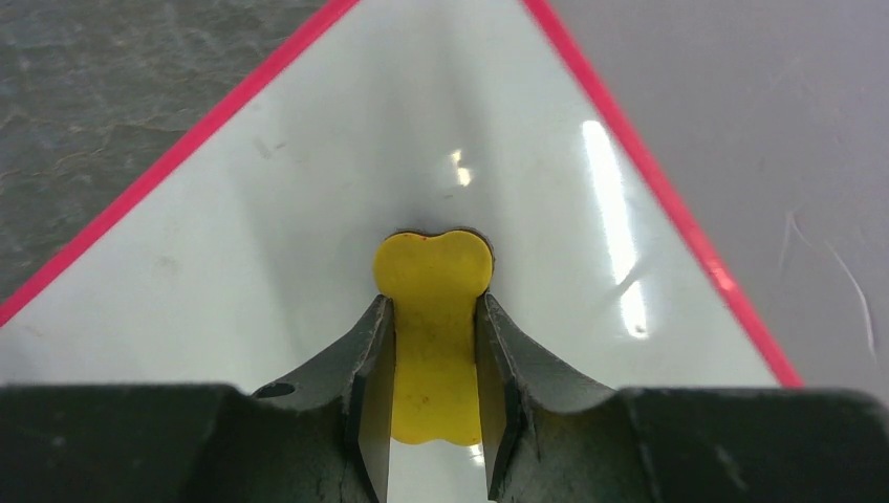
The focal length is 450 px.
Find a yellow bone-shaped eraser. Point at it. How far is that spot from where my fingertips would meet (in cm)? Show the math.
Where the fingertips would meet: pixel (437, 304), depth ~ 15.0 cm
Yellow bone-shaped eraser: pixel (433, 269), depth ~ 13.5 cm
Forward = object depth - fingertip depth = 13.5 - 15.0 = -1.5 cm
Right of the fingertips ~ -0.1 cm
Down from the fingertips ~ -1.2 cm
Total distance = sqrt(forward**2 + right**2 + down**2) = sqrt((-1.5)**2 + (-0.1)**2 + (-1.2)**2) = 1.9 cm
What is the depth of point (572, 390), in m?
0.073
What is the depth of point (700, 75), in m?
0.330
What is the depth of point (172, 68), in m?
0.257
